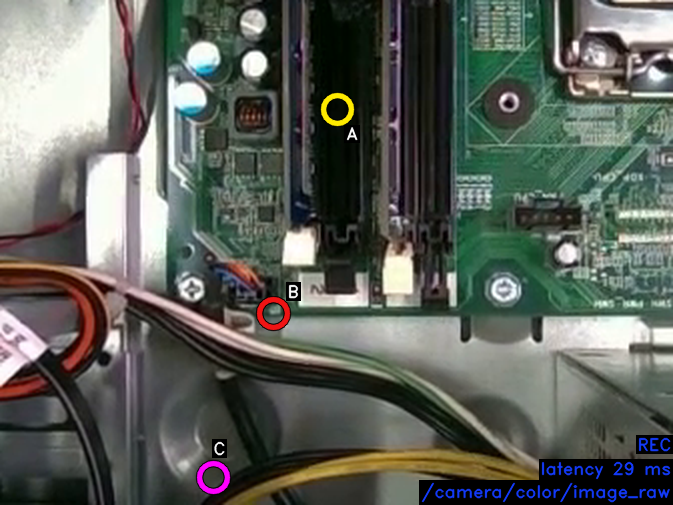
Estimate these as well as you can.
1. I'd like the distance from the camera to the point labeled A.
18 centimetres
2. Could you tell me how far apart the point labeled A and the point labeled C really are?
9 centimetres
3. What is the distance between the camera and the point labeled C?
20 centimetres
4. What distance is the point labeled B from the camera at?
19 centimetres
